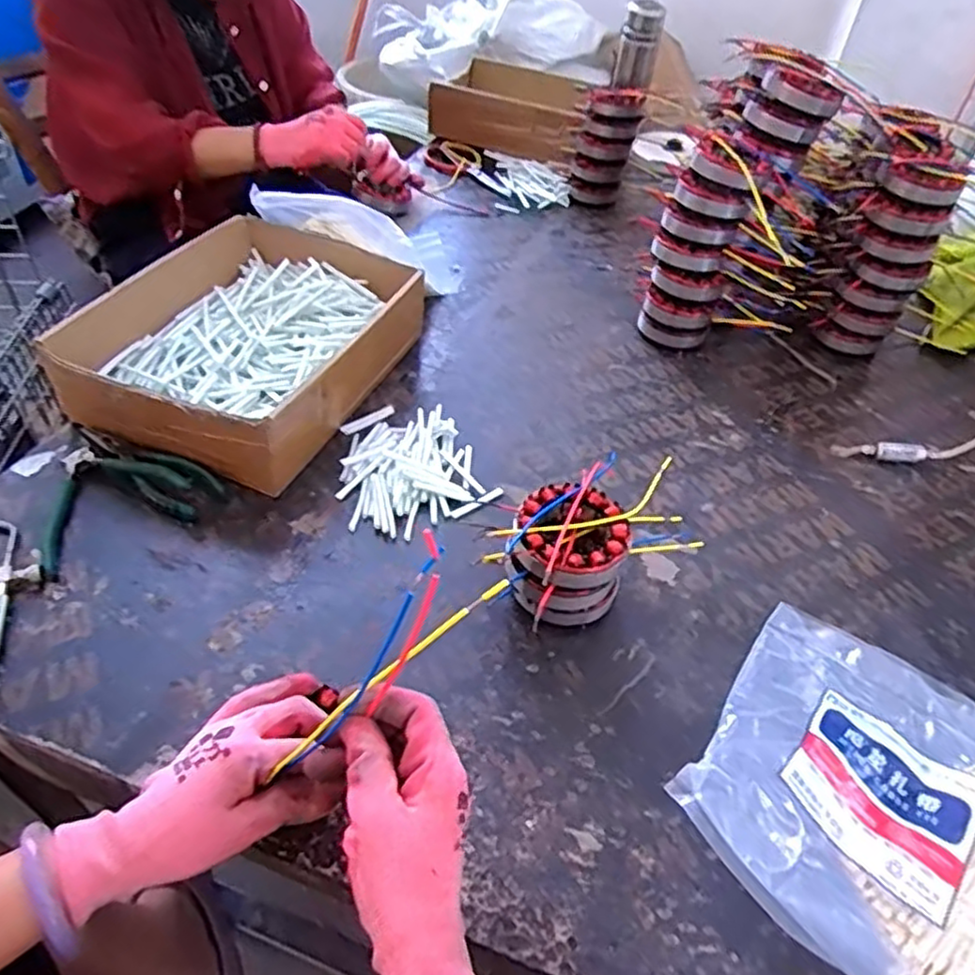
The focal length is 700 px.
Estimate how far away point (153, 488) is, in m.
0.61
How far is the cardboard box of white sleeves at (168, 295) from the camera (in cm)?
75.1
